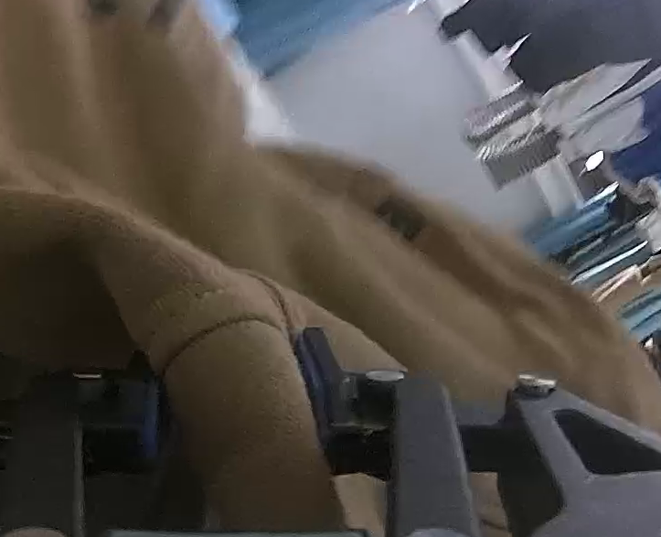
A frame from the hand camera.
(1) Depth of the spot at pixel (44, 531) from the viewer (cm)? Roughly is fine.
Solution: Around 6 cm
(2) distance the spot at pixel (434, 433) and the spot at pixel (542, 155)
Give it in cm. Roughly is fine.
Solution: Around 216 cm
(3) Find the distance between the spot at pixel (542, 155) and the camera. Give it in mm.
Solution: Around 2105 mm
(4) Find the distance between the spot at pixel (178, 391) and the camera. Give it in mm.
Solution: Around 107 mm
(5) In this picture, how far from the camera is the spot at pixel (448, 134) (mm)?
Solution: Around 2765 mm
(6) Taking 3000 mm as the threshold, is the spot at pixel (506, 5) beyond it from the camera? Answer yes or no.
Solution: No
